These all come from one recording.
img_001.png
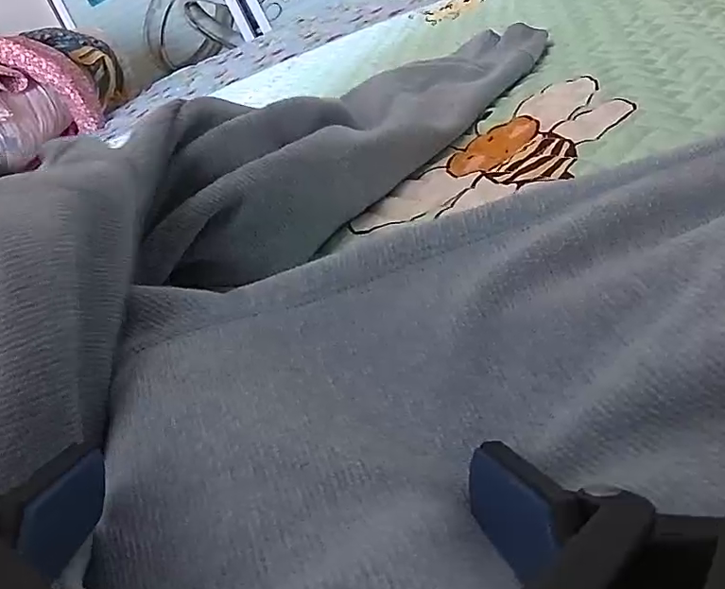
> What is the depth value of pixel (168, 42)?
~2.60 m
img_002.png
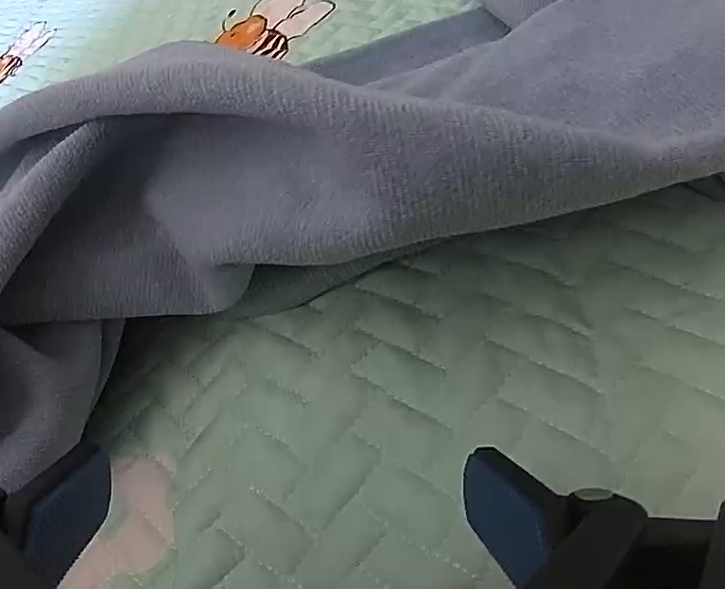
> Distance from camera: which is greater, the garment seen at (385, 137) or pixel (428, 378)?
pixel (428, 378)
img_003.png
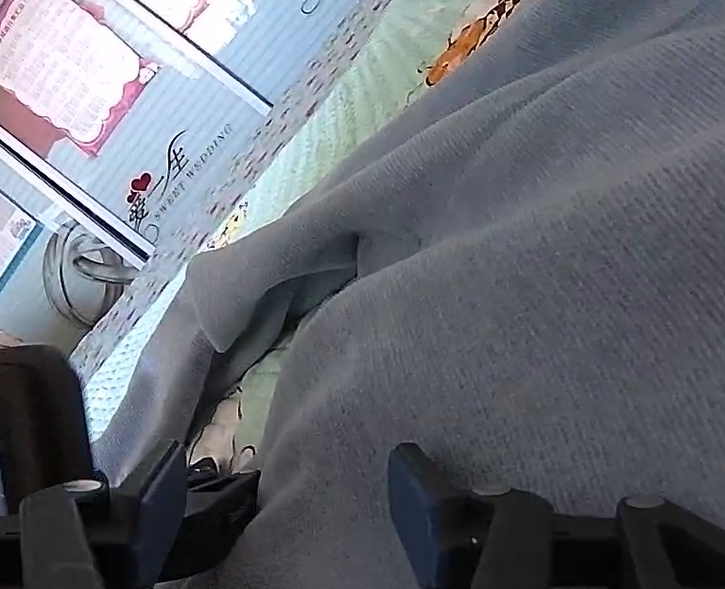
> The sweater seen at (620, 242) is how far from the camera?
~0.13 m
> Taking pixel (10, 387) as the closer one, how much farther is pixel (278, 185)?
~0.56 m
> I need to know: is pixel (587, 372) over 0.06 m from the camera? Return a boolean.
true
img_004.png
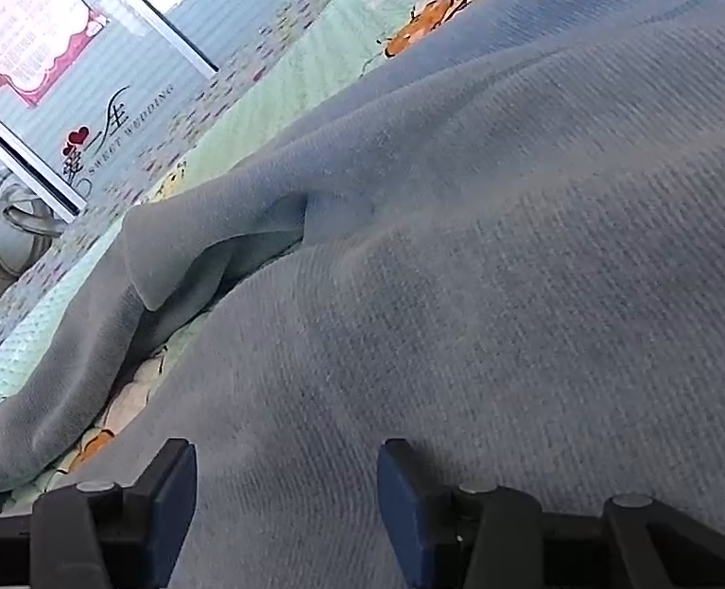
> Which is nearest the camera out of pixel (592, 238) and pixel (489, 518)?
pixel (489, 518)
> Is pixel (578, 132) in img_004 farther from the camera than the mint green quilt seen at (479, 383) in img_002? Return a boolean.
false
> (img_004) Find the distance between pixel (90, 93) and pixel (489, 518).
~2.48 m
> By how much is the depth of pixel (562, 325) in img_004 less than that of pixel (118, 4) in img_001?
2.40 m
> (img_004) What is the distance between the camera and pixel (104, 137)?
~2.34 m
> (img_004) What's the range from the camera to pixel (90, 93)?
~2.26 m
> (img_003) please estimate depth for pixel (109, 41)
~2.23 m
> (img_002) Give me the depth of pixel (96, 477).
~0.12 m
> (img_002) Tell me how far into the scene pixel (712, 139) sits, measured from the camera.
~0.17 m
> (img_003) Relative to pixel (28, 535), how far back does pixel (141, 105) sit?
~2.25 m
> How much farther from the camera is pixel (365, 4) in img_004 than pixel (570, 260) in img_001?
0.46 m
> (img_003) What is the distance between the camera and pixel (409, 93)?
~0.48 m
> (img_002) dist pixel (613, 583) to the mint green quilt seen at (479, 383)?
~0.13 m
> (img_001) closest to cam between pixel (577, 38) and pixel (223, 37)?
pixel (577, 38)
